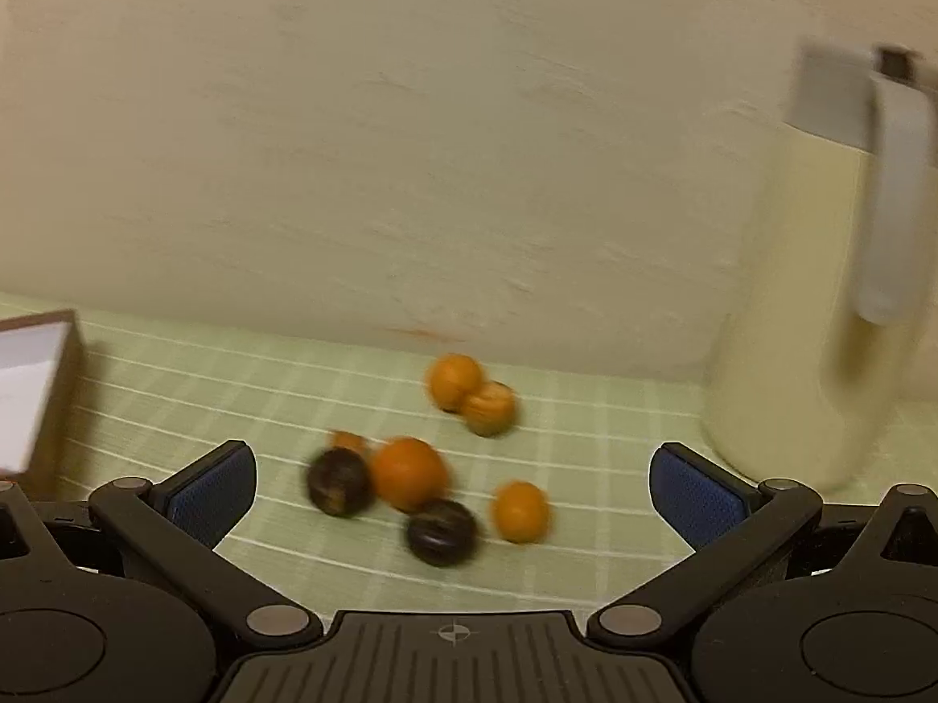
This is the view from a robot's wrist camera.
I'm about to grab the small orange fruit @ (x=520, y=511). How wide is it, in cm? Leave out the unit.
3.0
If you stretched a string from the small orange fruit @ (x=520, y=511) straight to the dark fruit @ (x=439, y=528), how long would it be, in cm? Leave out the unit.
4.2
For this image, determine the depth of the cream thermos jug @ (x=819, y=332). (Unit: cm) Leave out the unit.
27.8
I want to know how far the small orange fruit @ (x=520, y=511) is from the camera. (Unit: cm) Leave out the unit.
29.2
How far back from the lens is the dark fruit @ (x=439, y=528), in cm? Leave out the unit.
28.4
